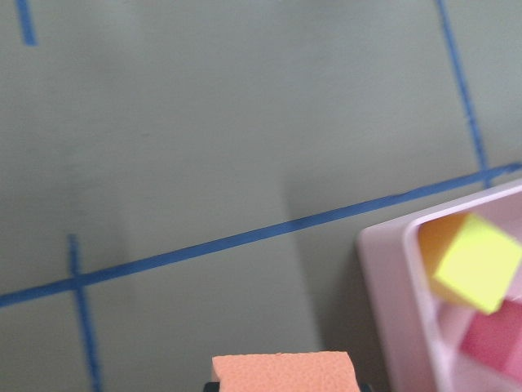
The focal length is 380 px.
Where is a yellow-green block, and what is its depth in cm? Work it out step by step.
Position in the image: (471, 259)
Edges: (445, 299), (482, 218)
Span in the image = √((482 - 445)² + (299 - 218)²) = 89 px
Physical span ≈ 7.7 cm
Depth = focal length × physical span / span in the image = 380 × 7.7 / 89 = 32.9 cm
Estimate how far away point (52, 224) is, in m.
0.296
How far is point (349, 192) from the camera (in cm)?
34.6
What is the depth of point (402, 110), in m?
0.364
